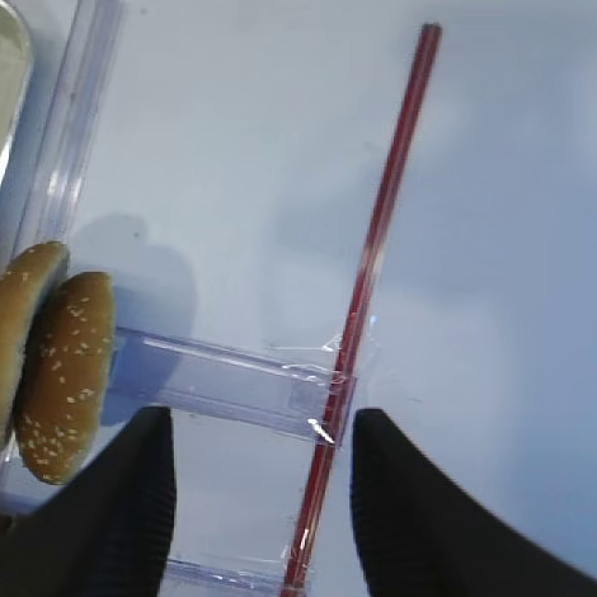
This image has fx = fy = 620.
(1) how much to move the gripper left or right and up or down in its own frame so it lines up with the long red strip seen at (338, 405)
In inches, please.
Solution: The gripper should go 1.6 in right and 4.2 in down.
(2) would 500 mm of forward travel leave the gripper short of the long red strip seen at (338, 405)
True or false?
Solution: false
